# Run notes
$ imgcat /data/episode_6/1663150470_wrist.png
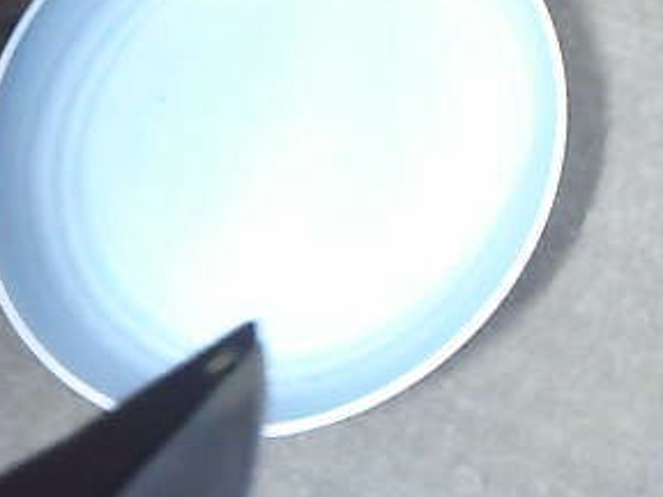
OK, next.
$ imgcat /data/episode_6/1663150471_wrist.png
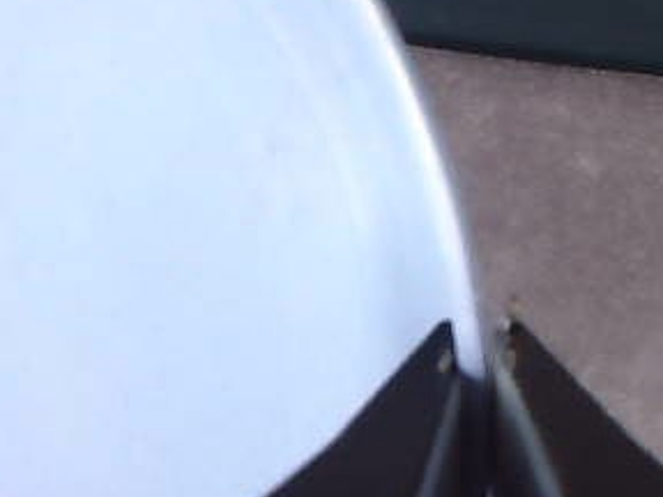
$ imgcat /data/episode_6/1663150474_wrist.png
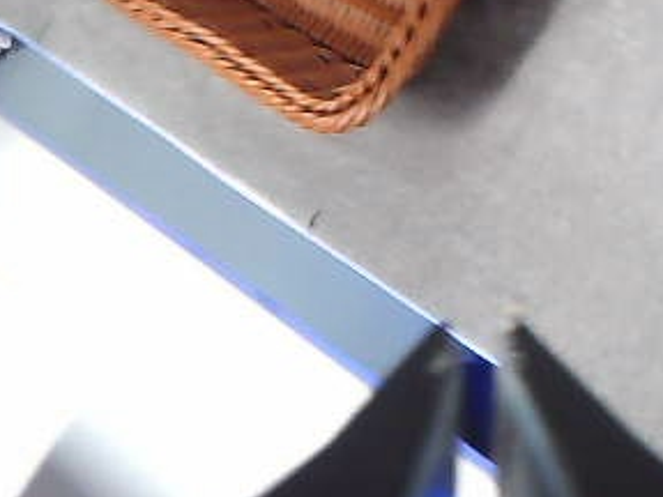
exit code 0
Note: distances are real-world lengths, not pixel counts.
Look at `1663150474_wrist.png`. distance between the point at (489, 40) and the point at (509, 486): 362 millimetres
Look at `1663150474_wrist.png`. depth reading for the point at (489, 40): 449 millimetres
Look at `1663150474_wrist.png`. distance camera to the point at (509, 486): 110 millimetres
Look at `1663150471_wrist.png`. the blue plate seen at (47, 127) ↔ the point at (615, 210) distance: 215 millimetres
